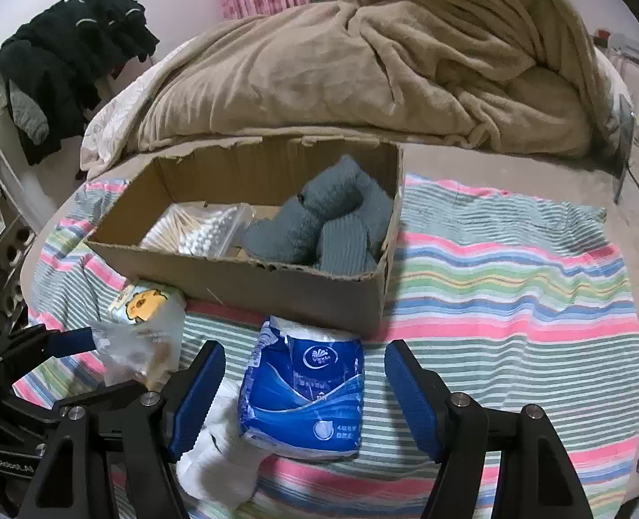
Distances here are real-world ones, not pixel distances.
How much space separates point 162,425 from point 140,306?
0.145 meters

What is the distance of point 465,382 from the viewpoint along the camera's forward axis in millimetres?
127

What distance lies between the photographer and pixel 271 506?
0.368 ft

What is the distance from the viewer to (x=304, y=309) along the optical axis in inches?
5.90

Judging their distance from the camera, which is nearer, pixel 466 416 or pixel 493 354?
pixel 466 416

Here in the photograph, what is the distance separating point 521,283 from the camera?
161mm

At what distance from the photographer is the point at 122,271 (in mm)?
208

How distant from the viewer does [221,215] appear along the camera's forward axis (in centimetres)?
21.9

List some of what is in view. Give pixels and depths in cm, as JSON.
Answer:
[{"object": "blue tissue pack", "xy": [305, 389], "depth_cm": 12.5}]

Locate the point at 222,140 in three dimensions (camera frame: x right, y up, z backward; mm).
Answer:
(-177, 224, -460)

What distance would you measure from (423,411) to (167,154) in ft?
1.968

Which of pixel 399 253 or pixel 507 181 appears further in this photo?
pixel 507 181

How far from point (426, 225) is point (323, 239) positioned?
0.103 metres

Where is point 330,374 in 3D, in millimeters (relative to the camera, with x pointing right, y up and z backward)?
(6, -59, -134)

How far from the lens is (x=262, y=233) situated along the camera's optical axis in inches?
7.91

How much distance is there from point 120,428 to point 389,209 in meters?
0.170

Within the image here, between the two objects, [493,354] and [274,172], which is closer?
[493,354]

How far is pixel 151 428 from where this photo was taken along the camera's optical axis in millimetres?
56
